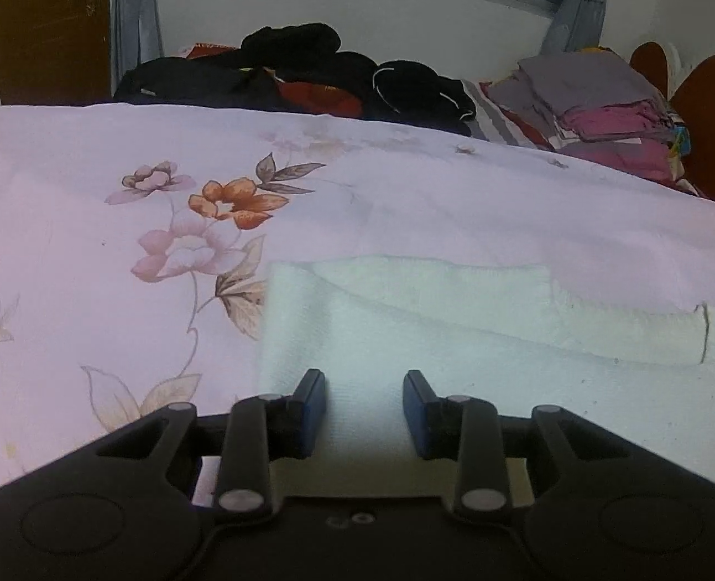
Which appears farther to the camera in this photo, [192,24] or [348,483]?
[192,24]

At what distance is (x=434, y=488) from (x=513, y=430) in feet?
0.188

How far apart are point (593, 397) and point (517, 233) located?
0.408 ft

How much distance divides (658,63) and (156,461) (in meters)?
1.989

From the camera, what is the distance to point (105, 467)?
0.062 metres

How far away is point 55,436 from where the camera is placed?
12.6 cm

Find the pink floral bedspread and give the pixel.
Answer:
[69,270]

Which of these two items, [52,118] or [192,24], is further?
[192,24]

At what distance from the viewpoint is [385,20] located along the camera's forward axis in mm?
1442

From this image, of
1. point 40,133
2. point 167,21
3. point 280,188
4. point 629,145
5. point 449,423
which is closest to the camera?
point 449,423

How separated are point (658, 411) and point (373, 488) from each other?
14.9 cm

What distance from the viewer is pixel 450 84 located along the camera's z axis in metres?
1.076

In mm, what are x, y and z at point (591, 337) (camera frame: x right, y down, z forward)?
(126, 26, 196)

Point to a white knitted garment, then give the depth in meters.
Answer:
(484, 352), 0.179 meters

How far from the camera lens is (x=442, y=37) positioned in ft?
4.880

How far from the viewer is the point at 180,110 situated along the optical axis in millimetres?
340

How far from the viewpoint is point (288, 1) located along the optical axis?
1.371 m

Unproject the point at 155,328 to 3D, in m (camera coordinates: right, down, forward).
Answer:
(-0.092, 0.017, 0.171)

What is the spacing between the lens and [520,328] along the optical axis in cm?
19.4
